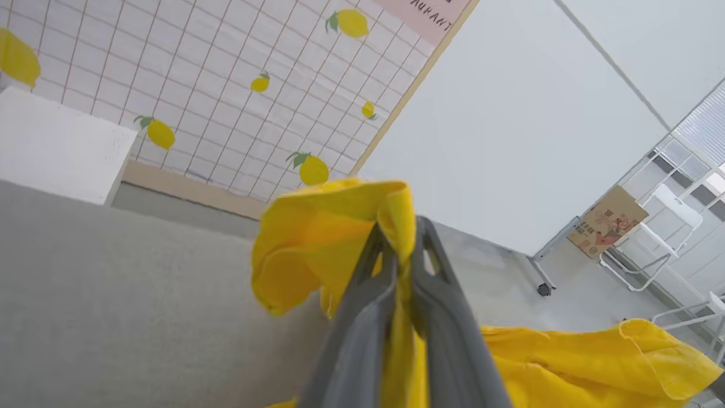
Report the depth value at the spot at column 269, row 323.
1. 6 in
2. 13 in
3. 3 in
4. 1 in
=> 2
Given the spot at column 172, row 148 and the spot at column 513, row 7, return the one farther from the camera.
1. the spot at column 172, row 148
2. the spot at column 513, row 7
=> 2
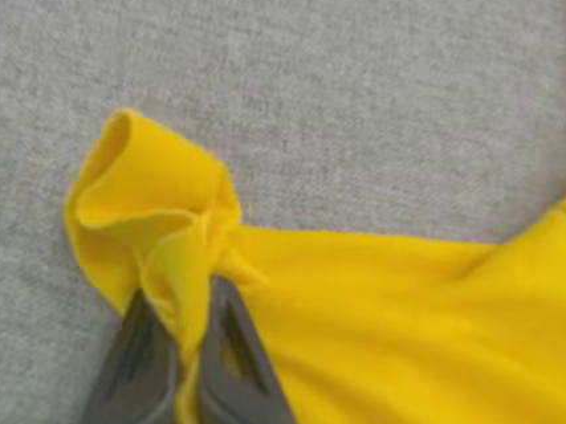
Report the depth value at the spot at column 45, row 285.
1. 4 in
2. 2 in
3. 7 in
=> 1
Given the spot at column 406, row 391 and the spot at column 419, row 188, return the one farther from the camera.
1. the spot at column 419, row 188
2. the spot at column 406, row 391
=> 1
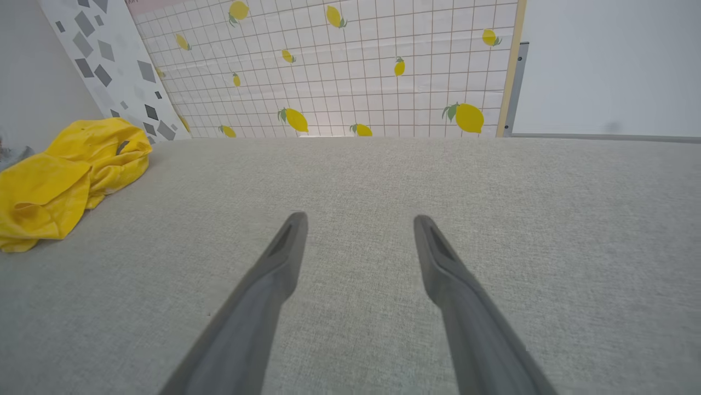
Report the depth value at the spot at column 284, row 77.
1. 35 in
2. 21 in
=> 1
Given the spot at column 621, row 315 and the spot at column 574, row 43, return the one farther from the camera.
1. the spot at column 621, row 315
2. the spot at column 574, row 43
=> 2
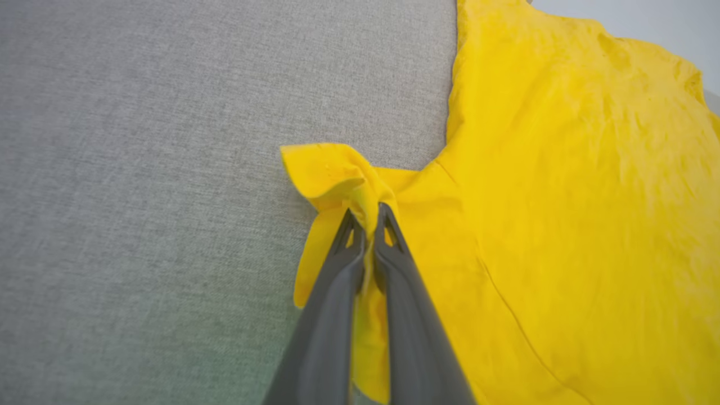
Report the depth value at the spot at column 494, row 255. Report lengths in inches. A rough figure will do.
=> 5 in.
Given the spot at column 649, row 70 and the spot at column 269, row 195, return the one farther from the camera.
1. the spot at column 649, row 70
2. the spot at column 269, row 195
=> 1
